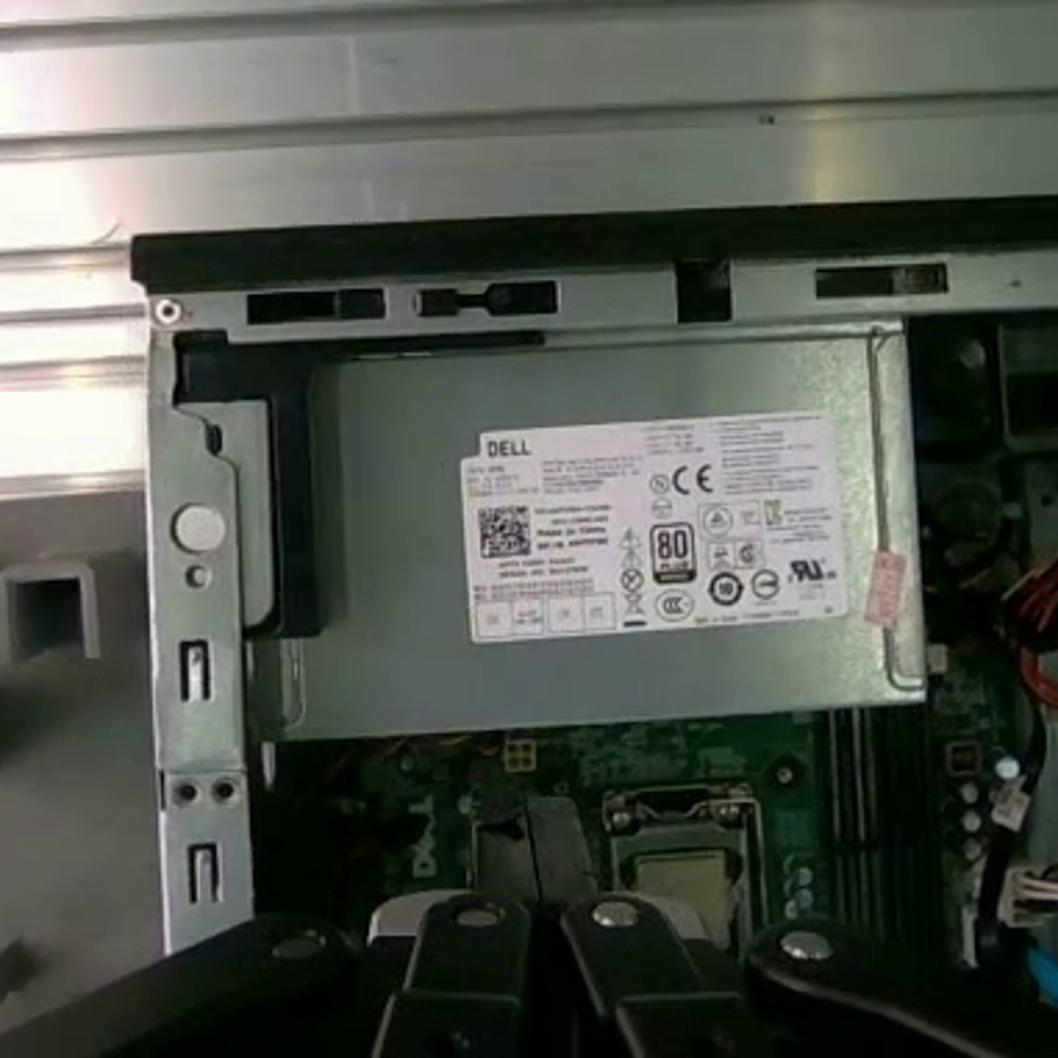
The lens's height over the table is 38 centimeters.
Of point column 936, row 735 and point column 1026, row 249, point column 936, row 735 is lower.
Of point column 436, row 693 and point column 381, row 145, point column 381, row 145 is lower.
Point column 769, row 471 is 16 centimeters above the table.
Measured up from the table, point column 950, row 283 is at 16 centimeters.
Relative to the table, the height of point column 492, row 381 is 16 centimeters.
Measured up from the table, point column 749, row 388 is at 16 centimeters.
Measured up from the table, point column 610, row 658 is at 15 centimeters.
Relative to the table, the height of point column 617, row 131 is 0 centimeters.
